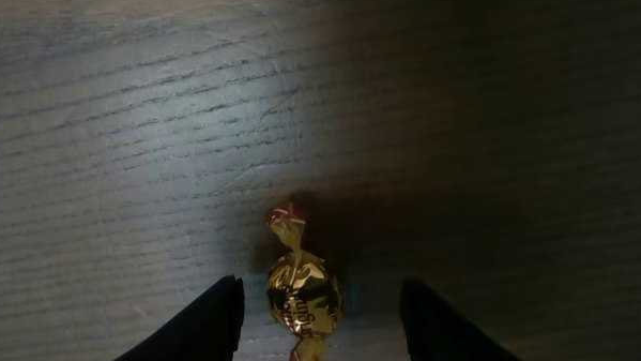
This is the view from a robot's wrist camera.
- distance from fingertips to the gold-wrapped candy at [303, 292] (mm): 9
